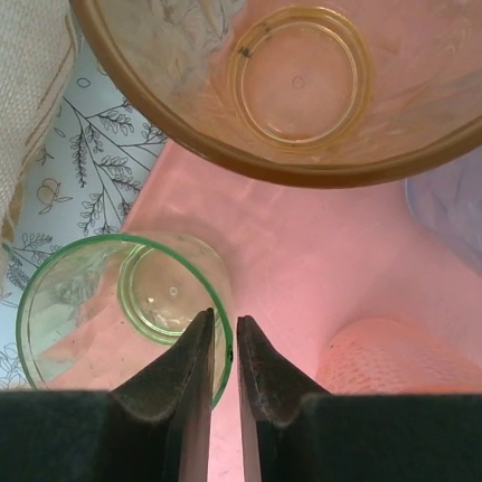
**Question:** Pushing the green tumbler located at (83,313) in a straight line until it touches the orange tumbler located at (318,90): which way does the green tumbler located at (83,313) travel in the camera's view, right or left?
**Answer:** Right.

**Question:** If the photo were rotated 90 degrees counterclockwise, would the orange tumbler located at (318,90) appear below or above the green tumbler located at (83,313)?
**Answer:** Above.

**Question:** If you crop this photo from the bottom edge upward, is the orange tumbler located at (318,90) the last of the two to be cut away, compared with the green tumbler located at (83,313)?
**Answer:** Yes.

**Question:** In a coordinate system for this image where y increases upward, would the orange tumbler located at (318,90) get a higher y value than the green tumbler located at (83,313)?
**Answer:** Yes.

